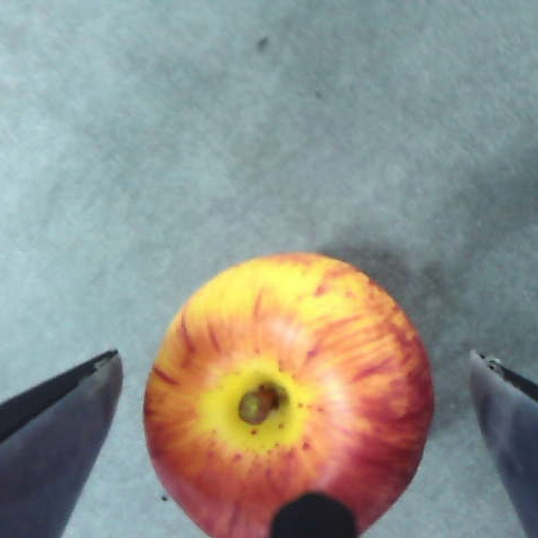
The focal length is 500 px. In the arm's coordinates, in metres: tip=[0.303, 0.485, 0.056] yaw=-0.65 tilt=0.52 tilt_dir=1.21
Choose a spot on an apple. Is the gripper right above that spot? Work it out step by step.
Apple: at (287, 393)
Spot straight below the gripper: (306, 364)
Offset right in the picture: about 0.001 m
Offset up in the picture: about -0.004 m
Picture right, in the arm's axes = (cos(yaw), sin(yaw)) = (cos(-0.65), sin(-0.65)) = (0.796, -0.605)
Picture up, in the arm's axes = (-sin(yaw), cos(yaw)) = (0.605, 0.796)
Move = offset right * picture right + offset up * picture up = 0.001 * (0.796, -0.605) + (-0.004) * (0.605, 0.796) = (-0.002, -0.004) m
Goal = tip + move = (0.303, 0.485) + (-0.002, -0.004) = (0.301, 0.481) m
Distance to move = sqrt((-0.002)^2 + (-0.004)^2) = 0.004 m
Lined up (within 0.02 m)? 0.004 < 0.02, so yes
